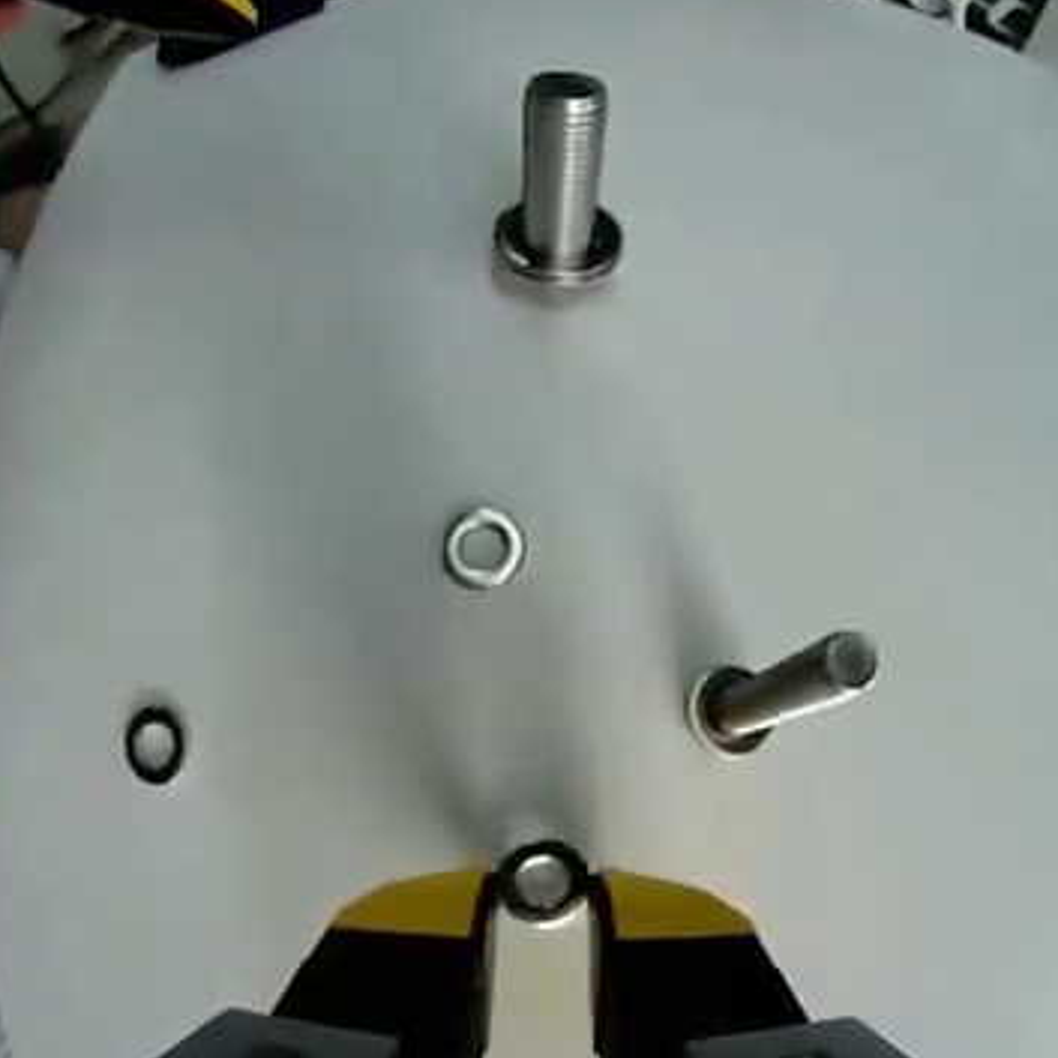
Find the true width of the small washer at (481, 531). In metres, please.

0.018 metres

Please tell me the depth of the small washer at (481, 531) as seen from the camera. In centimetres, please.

14.6 centimetres

